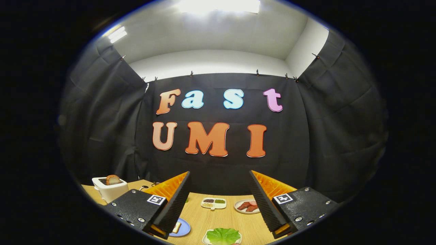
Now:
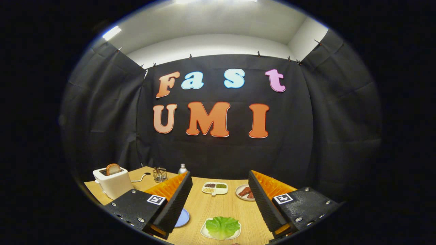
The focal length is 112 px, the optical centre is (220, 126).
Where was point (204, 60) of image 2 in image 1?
[204, 79]
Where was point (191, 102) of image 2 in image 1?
[191, 122]
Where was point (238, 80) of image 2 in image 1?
[237, 101]
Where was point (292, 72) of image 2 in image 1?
[289, 91]
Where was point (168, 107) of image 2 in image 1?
[168, 125]
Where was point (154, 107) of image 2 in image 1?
[154, 123]
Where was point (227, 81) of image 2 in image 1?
[226, 102]
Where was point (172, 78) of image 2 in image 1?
[173, 95]
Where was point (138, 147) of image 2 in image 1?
[136, 161]
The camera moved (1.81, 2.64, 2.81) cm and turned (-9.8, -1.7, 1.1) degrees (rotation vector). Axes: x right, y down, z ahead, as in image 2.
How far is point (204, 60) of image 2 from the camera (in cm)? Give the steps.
Match in image 1: (204, 79)
Lens distortion: too large to triangulate
Depth ≈ 93.3 cm
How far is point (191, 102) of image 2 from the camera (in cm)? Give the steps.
Match in image 1: (191, 122)
Lens distortion: too large to triangulate
Depth ≈ 91.9 cm
